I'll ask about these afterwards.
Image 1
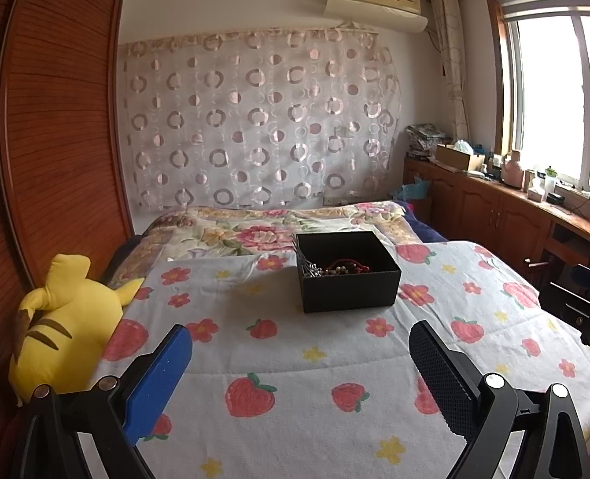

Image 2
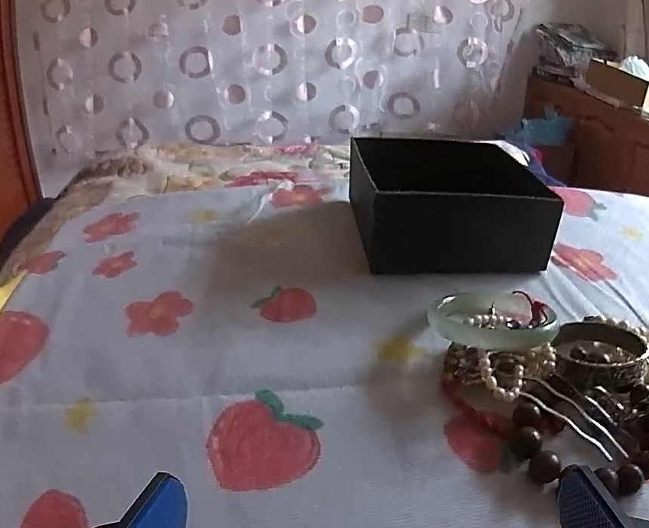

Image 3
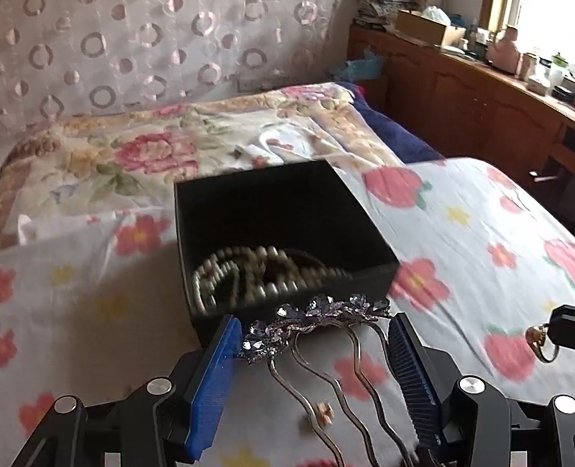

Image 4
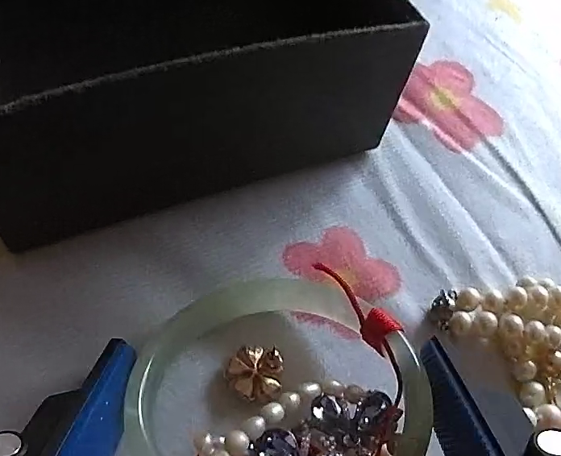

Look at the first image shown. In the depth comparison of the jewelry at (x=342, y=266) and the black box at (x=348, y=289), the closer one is the black box.
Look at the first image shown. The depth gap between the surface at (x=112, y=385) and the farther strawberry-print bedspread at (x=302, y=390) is 17.6 cm.
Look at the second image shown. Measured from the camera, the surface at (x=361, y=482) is 16.7 cm away.
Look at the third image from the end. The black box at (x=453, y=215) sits 27.5 cm from the camera.
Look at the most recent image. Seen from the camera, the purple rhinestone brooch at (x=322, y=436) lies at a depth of 10.5 cm.
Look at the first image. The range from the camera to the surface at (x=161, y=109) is 178.1 cm.
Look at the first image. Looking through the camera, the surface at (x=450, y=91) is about 177.2 cm away.
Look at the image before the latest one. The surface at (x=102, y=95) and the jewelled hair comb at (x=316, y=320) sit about 203.1 cm from each other.
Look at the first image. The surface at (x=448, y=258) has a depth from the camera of 46.0 cm.
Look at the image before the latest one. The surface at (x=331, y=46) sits 194.6 cm from the camera.
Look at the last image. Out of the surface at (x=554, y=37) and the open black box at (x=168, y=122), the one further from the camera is the surface at (x=554, y=37).
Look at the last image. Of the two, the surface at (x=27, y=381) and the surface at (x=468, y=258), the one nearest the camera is the surface at (x=27, y=381).
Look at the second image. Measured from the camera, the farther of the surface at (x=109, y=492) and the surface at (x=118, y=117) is the surface at (x=118, y=117).
